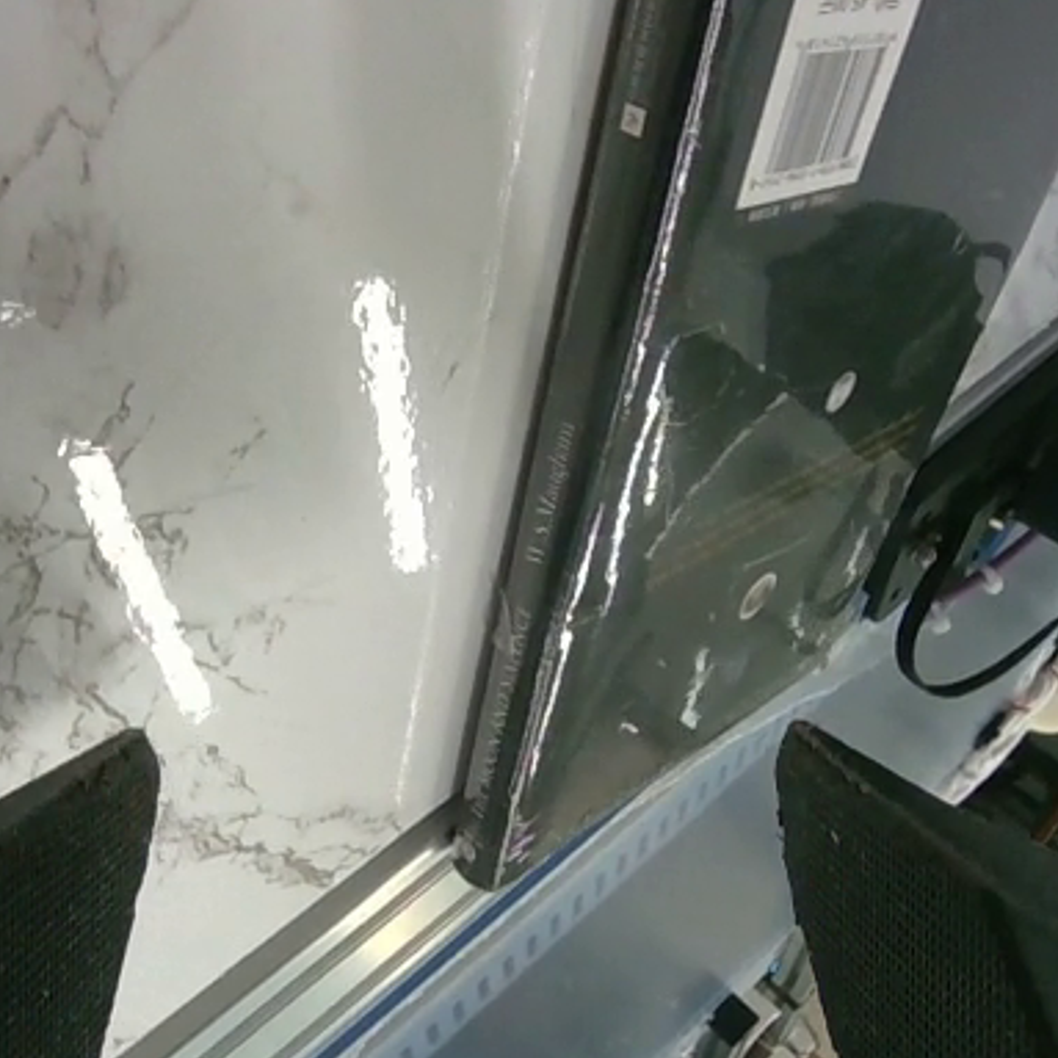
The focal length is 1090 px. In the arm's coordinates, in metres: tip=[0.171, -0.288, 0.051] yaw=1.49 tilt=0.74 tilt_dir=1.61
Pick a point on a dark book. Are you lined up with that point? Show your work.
Dark book: at (888, 95)
Spot straight below the gripper: (271, 578)
Error right in the picture ≈ 0.120 m
Error up in the picture ≈ 0.051 m
Picture right, in the arm's axes = (cos(yaw), sin(yaw)) = (cos(1.49), sin(1.49)) = (0.081, 0.997)
Picture up, in the arm's axes = (-sin(yaw), cos(yaw)) = (-0.997, 0.081)
Move = error right · picture right + error up · picture up = 0.120 · (0.081, 0.997) + 0.051 · (-0.997, 0.081) = (-0.041, 0.124) m
Target = tip + move = (0.171, -0.288) + (-0.041, 0.124) = (0.130, -0.164) m
Length of the move = √((-0.041)² + 0.124²) = 0.131 m
Lined up (within 0.02 m)? 0.131 ≥ 0.02, so no
